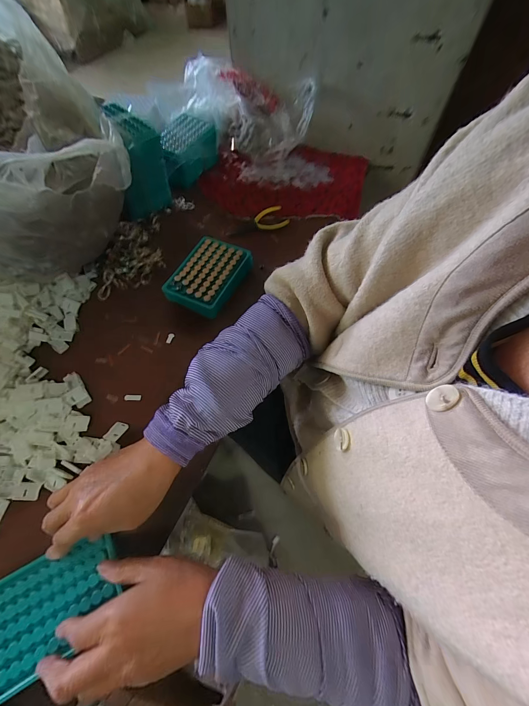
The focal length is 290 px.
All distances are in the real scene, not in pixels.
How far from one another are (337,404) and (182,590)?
228 millimetres

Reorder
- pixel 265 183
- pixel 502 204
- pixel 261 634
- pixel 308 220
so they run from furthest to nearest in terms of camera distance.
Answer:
pixel 265 183
pixel 308 220
pixel 261 634
pixel 502 204

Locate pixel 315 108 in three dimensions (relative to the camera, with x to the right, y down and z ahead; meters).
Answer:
(0.116, -0.554, 0.651)

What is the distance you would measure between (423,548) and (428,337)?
15.1 cm

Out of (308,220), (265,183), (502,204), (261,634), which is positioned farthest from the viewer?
(265,183)

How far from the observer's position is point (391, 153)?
2.178 ft

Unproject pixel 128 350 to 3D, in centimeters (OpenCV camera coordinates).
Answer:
(-21.2, -0.3, 44.8)

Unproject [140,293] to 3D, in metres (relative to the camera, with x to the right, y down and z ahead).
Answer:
(-0.215, -0.104, 0.499)

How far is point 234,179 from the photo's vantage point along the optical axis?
0.643 metres

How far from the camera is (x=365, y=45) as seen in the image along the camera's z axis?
605mm

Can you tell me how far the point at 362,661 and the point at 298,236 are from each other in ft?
1.926

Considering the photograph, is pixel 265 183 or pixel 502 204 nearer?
pixel 502 204

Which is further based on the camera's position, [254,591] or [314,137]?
[314,137]

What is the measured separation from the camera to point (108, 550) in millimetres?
311

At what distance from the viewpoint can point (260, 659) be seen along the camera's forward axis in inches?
9.39

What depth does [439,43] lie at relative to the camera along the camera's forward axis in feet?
1.677

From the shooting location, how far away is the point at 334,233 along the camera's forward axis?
332 millimetres

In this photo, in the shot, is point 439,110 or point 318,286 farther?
point 439,110

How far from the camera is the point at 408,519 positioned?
0.685 ft

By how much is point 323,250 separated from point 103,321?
376mm

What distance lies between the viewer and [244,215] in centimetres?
58.3

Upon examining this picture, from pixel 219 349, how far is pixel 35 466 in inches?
10.95

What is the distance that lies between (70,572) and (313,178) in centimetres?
78.0
